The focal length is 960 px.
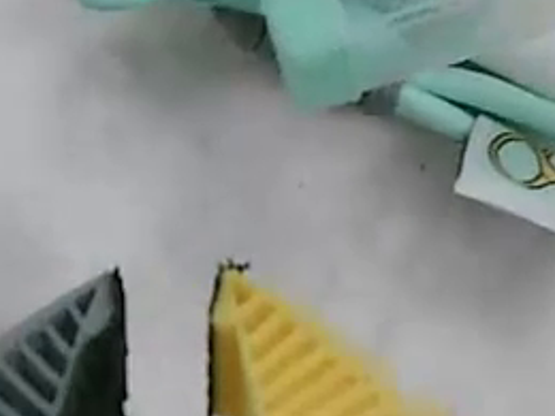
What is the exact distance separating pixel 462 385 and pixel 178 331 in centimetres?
5.6

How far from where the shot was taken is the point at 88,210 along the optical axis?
19.7 centimetres

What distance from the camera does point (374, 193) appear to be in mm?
195

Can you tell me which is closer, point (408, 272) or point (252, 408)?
point (252, 408)

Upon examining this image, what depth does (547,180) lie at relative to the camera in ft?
0.596

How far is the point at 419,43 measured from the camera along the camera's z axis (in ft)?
0.604

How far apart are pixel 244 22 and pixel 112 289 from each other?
85mm

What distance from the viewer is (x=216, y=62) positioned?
0.196 meters

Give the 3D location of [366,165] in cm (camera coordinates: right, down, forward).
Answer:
(1.8, -0.9, 19.5)

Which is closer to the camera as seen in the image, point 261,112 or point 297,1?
point 297,1

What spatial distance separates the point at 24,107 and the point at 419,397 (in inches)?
3.90

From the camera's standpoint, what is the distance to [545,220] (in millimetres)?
176

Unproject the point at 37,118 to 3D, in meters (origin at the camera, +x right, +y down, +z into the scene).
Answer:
(-0.050, -0.019, 0.198)

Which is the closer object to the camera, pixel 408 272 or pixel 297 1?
pixel 297 1

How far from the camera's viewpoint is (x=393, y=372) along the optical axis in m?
0.195

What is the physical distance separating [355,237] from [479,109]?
0.035 metres

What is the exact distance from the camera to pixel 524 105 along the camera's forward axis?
0.184 metres
